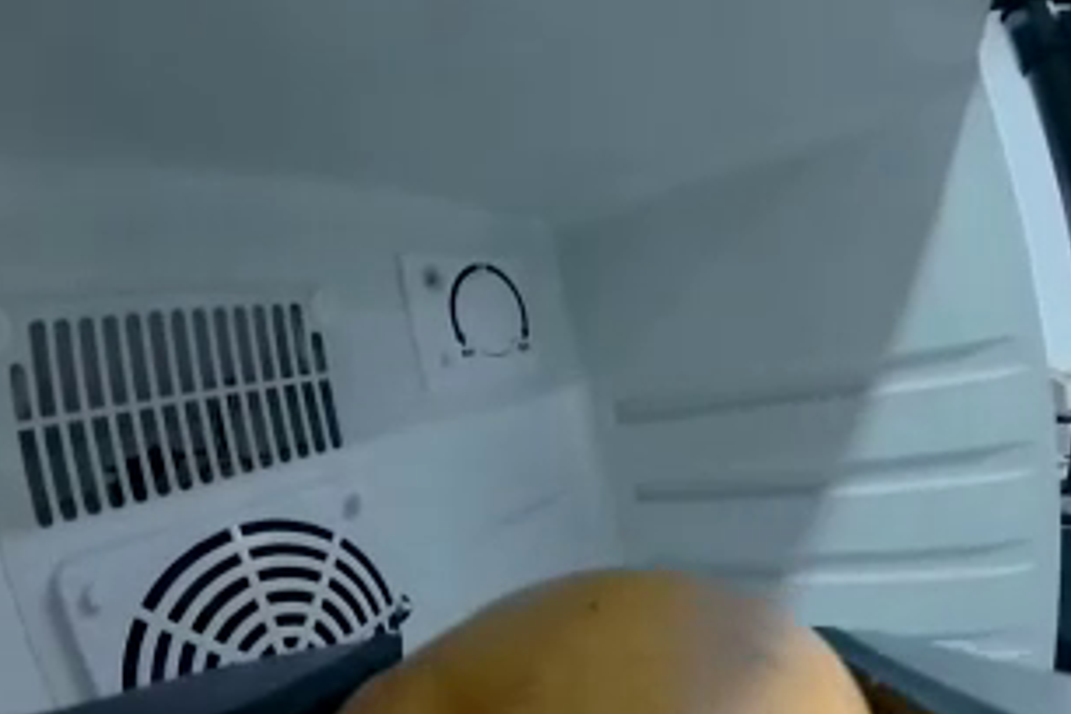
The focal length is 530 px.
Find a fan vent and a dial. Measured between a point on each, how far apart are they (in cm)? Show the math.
Fan vent: pixel (222, 603), depth ≈ 11.0 cm
Dial: pixel (488, 316), depth ≈ 21.8 cm
Gap in the image plane ≈ 9.5 cm
Depth gap = 21.8 − 11.0 = 10.8 cm
Distance = √(gap in the image plane² + depth gap²) = √(9.5² + 10.8²) = 14.4 cm
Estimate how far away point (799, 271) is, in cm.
20.4
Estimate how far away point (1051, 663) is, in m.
0.168
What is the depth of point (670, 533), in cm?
25.1
